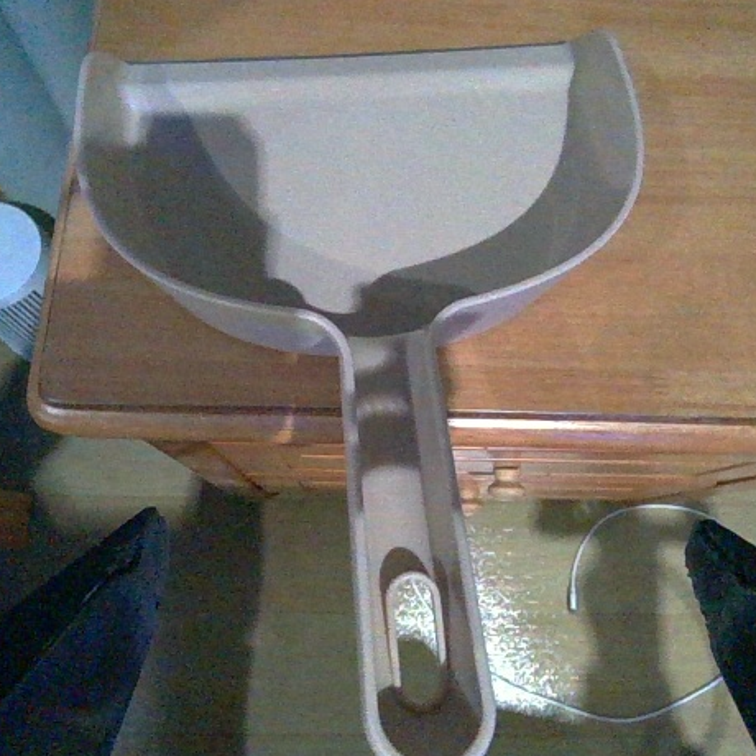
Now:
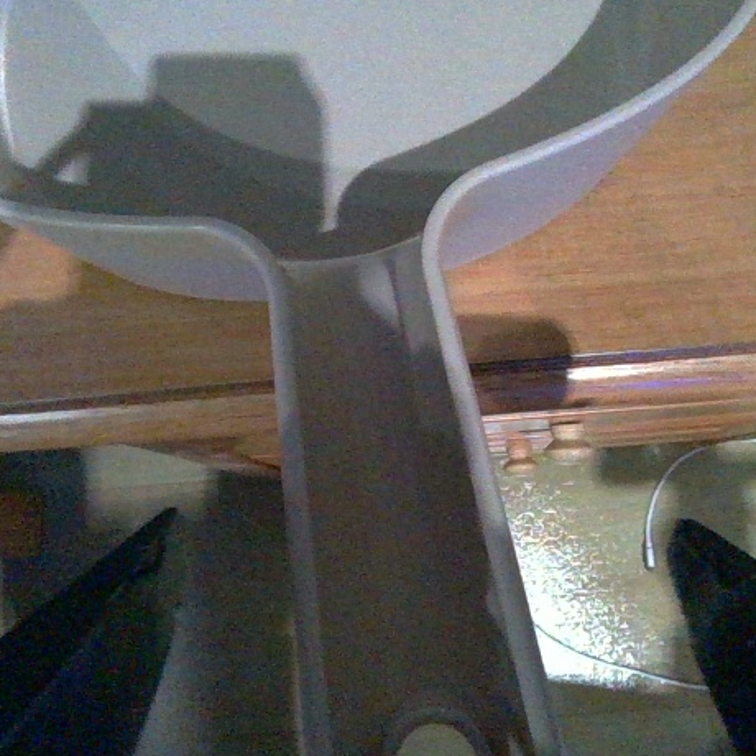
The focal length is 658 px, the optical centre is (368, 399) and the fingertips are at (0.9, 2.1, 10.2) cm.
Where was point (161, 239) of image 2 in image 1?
[268, 316]
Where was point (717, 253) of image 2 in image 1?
[605, 355]
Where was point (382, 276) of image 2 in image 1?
[399, 354]
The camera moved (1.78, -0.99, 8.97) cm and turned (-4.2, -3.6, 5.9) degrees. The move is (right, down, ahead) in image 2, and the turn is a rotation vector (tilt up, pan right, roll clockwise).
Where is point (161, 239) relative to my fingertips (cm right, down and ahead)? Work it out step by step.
Match in image 1: (268, 316)
Lens distortion: small
Corrected for the turn = (268, 316) rotated by (4.2, 3.6, -5.9) degrees = (299, 276)
Disparity in x = 299 - 161 = 138 px
Pixels from centre = 299 - 368 = -69 px
Depth = (focal length · move right - pixels from centre · move ahead) / disparity = (658 · 1.78 - (-69) · 8.97) / 138 = (1171.24 - (-618.93)) / 138 = 1790.17 / 138 = 13.0 cm
Right of the camera = (x - centre x) · depth / focal length = (161 - 368) · 13.0 / 658 = -4.1 cm
Down from the camera = (y - centre y) · depth / focal length = (239 - 399) · 13.0 / 658 = -3.2 cm
Offset = (right, down, depth) - fingertips = (-4.1, -3.2, 13.0) - (0.9, 2.1, 10.2) = (-5.0, -5.3, 2.8) cm
Between the fingers? no
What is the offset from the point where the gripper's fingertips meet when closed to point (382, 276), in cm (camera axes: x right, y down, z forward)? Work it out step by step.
Match in image 1: (399, 354)
Lens distortion: small
Corrected for the turn = (399, 354) rotated by (4.2, 3.6, -5.9) degrees = (434, 300)
Disparity in x = 434 - 382 = 52 px
Pixels from centre = 434 - 368 = 66 px
Depth = (focal length · move right - pixels from centre · move ahead) / disparity = (658 · 1.78 - 66 · 8.97) / 52 = (1171.24 - 592.02) / 52 = 579.22 / 52 = 11.1 cm
Right of the camera = (x - centre x) · depth / focal length = (382 - 368) · 11.1 / 658 = 0.2 cm
Down from the camera = (y - centre y) · depth / focal length = (276 - 399) · 11.1 / 658 = -2.1 cm
Offset = (right, down, depth) - fingertips = (0.2, -2.1, 11.1) - (0.9, 2.1, 10.2) = (-0.7, -4.2, 0.9) cm
Between the fingers? no
